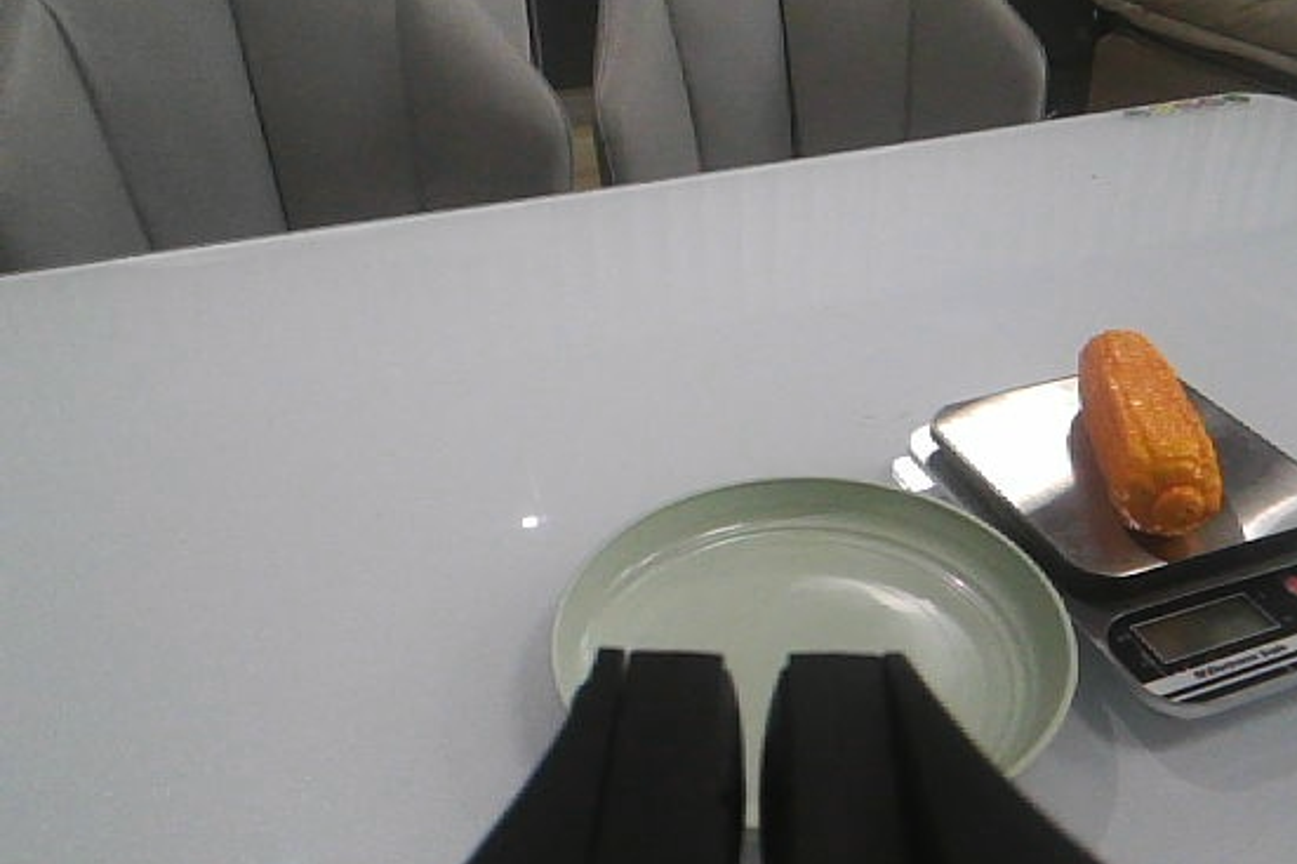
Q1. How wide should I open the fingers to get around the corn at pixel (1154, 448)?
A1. About 0.044 m, judging by the image.

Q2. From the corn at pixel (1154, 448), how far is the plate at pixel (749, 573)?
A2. That's roughly 0.173 m.

